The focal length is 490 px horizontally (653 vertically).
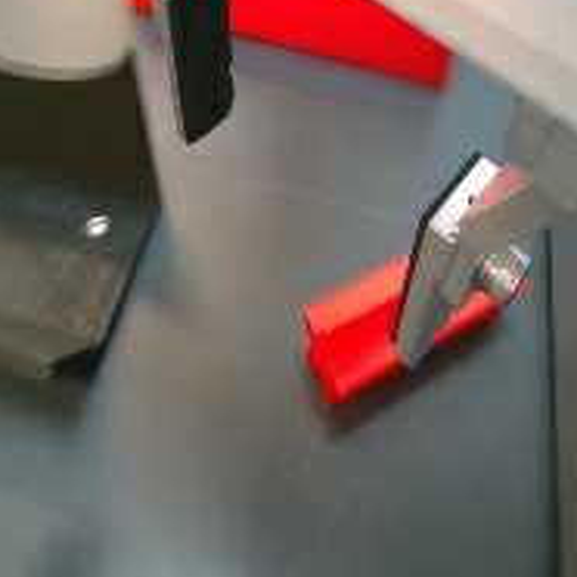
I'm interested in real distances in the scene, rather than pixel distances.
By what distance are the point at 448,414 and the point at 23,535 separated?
0.185 metres

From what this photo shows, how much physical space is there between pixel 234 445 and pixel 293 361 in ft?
0.135

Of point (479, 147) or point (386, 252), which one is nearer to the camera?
point (386, 252)

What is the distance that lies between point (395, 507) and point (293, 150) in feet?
0.541

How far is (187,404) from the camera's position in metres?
0.218

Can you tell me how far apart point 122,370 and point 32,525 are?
6.1 cm

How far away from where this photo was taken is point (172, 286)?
9.69 inches

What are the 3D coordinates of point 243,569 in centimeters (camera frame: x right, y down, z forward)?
(-1.8, 8.3, 18.8)

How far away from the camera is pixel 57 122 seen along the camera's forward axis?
0.801 ft

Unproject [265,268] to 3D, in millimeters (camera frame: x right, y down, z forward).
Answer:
(-12, -8, 253)

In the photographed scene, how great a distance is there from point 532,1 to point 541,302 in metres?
0.213

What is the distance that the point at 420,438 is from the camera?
0.702 feet

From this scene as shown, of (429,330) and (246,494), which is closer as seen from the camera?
(429,330)

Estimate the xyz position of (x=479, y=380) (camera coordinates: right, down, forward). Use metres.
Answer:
(0.089, 0.032, 0.227)

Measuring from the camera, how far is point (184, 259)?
0.255m

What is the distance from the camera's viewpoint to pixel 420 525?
0.647 ft

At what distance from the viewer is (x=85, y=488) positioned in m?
0.200

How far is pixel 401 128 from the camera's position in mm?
304

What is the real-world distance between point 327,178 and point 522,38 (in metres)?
0.221

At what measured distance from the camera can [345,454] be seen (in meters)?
0.210

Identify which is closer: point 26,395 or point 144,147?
point 26,395

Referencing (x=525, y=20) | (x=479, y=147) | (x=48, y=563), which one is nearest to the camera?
(x=525, y=20)

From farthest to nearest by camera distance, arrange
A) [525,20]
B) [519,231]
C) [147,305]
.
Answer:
[147,305], [519,231], [525,20]
